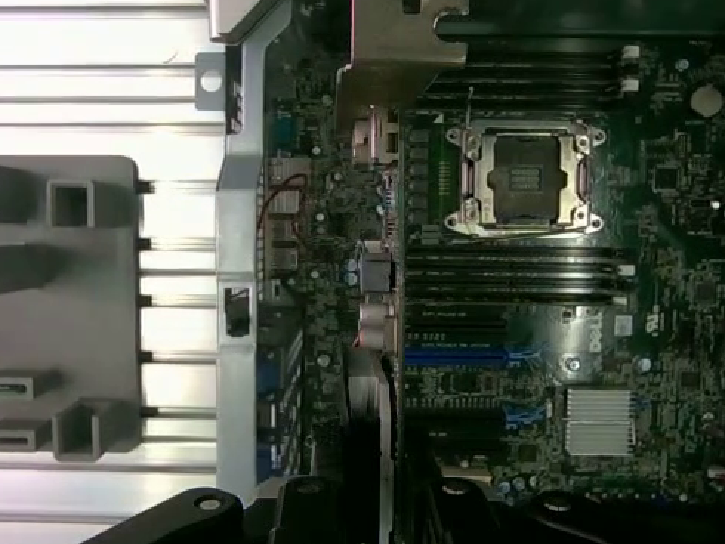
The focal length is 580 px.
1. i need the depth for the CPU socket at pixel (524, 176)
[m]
about 0.377 meters
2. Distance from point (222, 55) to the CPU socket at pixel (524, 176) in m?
about 0.213 meters
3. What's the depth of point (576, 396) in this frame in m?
about 0.385 meters
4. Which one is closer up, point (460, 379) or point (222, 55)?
point (222, 55)
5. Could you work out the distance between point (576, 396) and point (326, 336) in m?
about 0.168 meters
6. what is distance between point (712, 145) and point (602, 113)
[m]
about 0.074 meters
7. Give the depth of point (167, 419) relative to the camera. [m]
about 0.411 meters
